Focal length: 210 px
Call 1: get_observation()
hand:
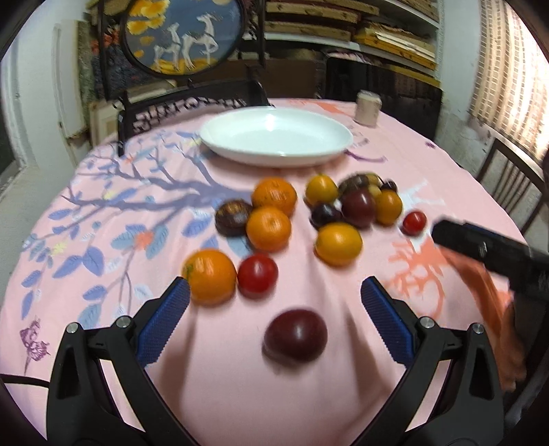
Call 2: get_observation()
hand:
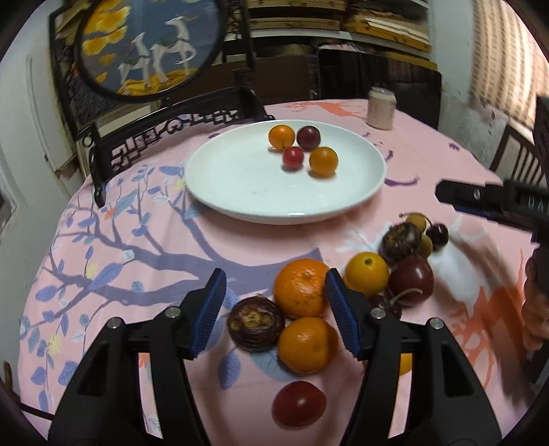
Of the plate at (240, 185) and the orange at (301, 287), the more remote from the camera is the plate.
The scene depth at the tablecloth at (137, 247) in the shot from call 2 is 20.3 centimetres.
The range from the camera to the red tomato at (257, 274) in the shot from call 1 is 14.3 centimetres.
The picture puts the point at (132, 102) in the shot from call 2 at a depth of 27.4 centimetres.
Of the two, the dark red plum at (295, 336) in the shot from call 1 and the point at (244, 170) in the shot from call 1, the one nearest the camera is the dark red plum at (295, 336) in the shot from call 1.
